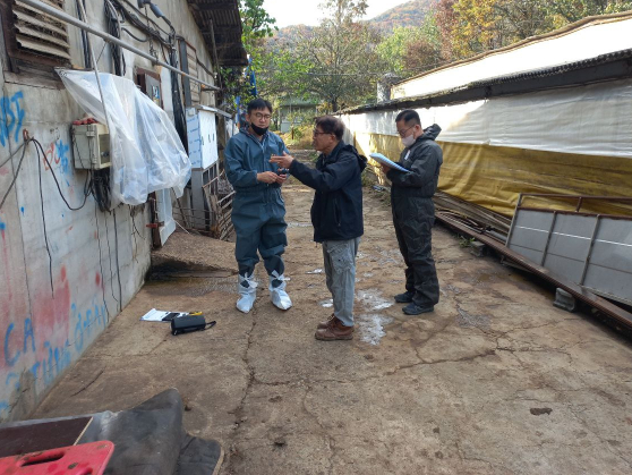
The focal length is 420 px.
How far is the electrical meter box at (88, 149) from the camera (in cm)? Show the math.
Endpoints: (91, 123), (91, 170)
Actual size ~ 34.1 cm
Size in pixels = 170 - 123 = 47 px
Depth = focal length * actual size / size in pixels = 420 * 34.1 / 47 = 304.7 cm
